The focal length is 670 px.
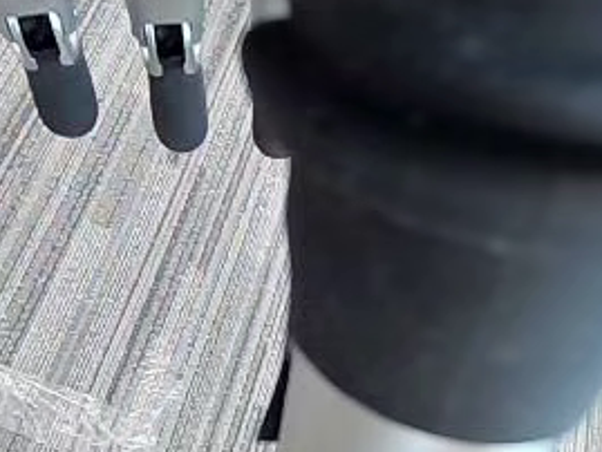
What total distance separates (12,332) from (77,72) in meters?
0.39

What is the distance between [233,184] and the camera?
71.4 centimetres

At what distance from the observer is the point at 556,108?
5.8 centimetres

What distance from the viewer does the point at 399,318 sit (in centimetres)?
7.5

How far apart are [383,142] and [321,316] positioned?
25 mm

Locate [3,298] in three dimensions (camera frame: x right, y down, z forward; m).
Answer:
(-0.256, 0.062, 0.568)

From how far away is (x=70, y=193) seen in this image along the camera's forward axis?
0.63 metres

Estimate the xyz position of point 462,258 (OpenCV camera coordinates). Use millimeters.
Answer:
(16, 3, 67)

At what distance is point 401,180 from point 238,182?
0.66 meters

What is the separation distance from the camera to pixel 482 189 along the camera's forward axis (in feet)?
0.20

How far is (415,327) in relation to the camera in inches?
2.94

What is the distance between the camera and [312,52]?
0.07 meters

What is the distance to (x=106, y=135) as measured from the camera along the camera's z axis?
0.67 metres

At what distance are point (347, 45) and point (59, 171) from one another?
61.6cm

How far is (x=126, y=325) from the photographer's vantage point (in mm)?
606

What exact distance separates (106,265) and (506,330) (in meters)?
0.58

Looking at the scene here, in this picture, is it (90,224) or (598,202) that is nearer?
(598,202)

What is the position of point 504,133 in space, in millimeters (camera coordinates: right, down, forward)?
(17, -8, 61)

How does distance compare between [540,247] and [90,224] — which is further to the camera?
[90,224]
